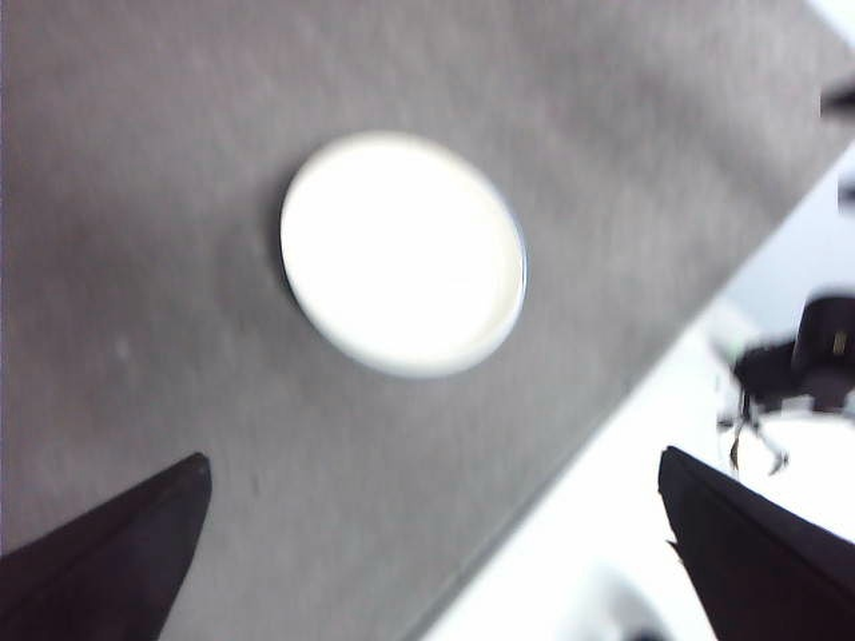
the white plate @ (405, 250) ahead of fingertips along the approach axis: 39.0cm
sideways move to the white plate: Left 2.8cm
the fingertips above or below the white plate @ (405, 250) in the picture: Below
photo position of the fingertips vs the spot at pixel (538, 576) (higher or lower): Higher
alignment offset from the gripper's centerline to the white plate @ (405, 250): Left 2.8cm, then down 5.1cm
